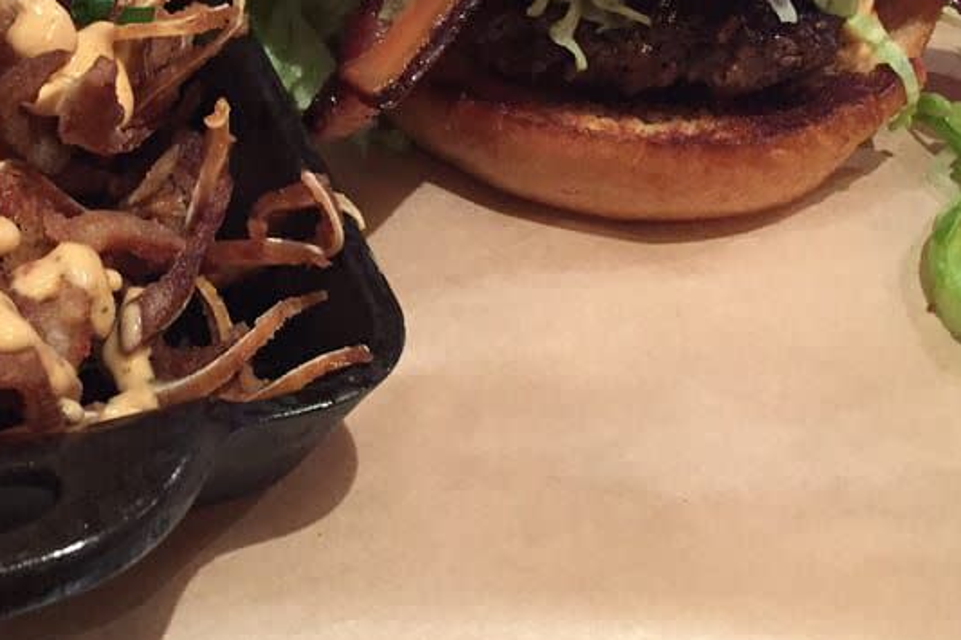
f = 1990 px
measured distance the bun bottom at <664, 139> to the beef patty at <664, 47> ... 0.019 m
distance from camera to the bun bottom ... 0.401 m
lens-to-beef patty distance ... 0.401 m
